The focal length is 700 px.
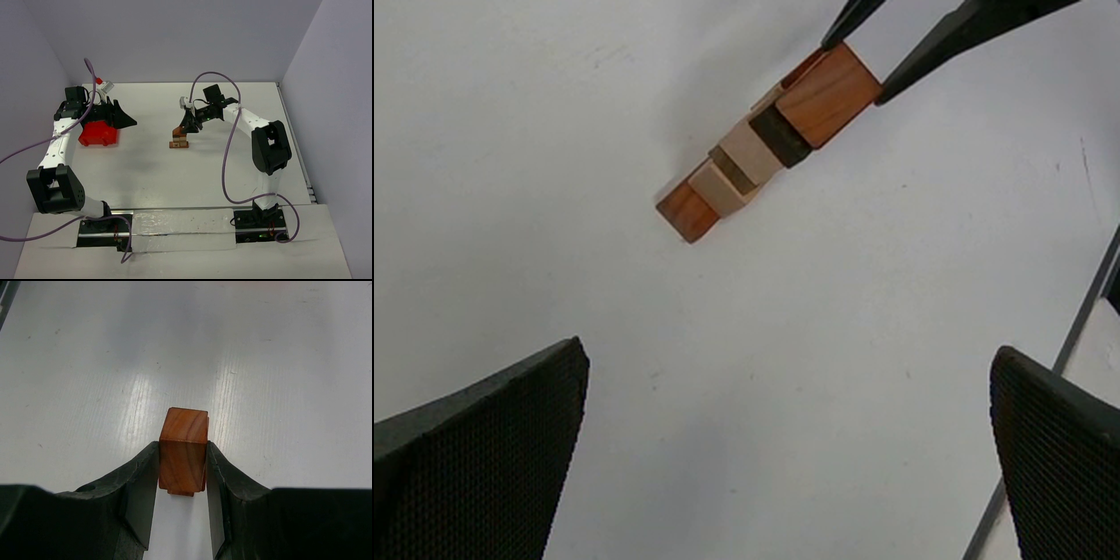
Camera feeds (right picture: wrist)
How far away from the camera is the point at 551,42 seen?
0.392m

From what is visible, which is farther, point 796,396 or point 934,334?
point 934,334

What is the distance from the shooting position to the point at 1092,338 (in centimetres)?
56.8

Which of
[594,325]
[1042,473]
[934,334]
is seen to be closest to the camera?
[1042,473]

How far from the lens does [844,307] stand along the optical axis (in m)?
0.451

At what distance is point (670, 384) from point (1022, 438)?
27.8 cm

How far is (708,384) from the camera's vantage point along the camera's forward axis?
0.394m

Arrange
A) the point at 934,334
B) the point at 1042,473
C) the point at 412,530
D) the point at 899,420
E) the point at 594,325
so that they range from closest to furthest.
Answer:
the point at 412,530 < the point at 1042,473 < the point at 594,325 < the point at 899,420 < the point at 934,334

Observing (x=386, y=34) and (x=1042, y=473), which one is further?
(x=386, y=34)

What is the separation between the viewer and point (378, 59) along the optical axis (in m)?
0.347

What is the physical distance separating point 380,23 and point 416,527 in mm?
331

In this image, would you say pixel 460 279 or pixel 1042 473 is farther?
pixel 460 279

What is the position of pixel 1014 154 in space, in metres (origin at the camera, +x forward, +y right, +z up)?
(0.574, 0.227, 0.107)

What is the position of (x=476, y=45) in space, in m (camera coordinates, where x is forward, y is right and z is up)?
(0.371, -0.138, 0.121)

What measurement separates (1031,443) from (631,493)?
0.279 m

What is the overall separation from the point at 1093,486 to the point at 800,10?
45.3 cm

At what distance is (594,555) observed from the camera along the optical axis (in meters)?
0.346

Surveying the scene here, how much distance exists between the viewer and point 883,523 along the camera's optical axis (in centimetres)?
43.1

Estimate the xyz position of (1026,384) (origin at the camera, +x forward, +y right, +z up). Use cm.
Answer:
(11.9, 4.9, -1.8)

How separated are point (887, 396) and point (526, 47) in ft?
0.981

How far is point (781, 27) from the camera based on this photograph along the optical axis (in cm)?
47.6

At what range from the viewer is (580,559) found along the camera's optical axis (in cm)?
34.2

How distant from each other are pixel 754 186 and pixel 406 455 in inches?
11.34
